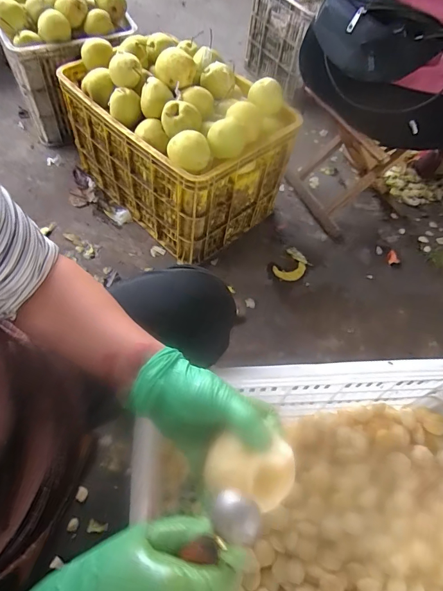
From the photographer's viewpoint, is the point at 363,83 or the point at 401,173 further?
the point at 401,173

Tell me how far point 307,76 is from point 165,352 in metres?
0.843

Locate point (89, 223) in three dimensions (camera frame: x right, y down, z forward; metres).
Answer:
(-0.375, -0.206, 1.037)

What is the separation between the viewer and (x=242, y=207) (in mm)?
969

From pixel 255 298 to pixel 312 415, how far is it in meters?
0.354

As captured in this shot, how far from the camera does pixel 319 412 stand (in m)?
0.695

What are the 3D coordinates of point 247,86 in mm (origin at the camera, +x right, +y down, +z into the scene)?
(65, -528, 933)

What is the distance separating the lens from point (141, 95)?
0.807m

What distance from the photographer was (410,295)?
101.3cm

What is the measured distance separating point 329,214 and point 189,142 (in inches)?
22.23

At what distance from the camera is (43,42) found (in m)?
0.978

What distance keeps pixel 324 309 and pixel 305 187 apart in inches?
17.52

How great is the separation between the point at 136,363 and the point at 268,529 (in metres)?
0.475

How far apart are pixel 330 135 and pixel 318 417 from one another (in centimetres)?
106.4

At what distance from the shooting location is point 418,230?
3.794 feet

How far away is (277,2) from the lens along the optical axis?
131.8 centimetres

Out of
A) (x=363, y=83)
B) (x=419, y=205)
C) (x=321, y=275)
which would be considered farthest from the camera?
(x=419, y=205)

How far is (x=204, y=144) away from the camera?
0.742 metres

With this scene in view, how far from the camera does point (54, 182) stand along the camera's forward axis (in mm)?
1122

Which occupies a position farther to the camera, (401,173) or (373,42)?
(401,173)

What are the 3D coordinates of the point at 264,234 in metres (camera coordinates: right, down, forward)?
(0.124, -0.177, 1.087)

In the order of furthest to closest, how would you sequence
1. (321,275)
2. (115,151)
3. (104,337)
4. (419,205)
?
(419,205) → (321,275) → (115,151) → (104,337)

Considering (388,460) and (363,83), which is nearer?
(388,460)
